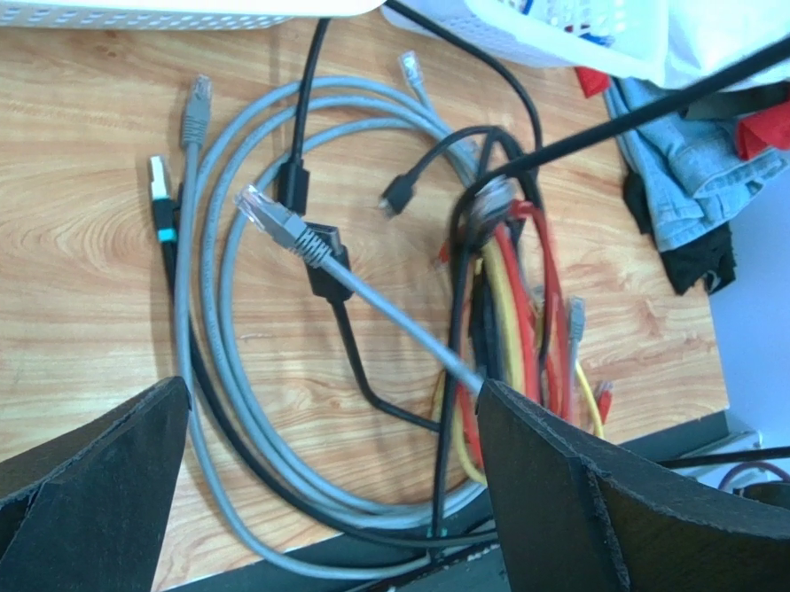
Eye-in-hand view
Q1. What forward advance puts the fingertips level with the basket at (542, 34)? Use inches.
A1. About 11.8 inches along the axis.

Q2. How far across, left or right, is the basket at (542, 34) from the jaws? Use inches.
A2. Roughly 5.2 inches to the right for the basket at (542, 34).

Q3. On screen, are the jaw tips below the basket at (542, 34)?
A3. Yes.

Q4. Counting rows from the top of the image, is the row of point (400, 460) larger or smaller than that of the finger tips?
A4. The row number is larger for point (400, 460).

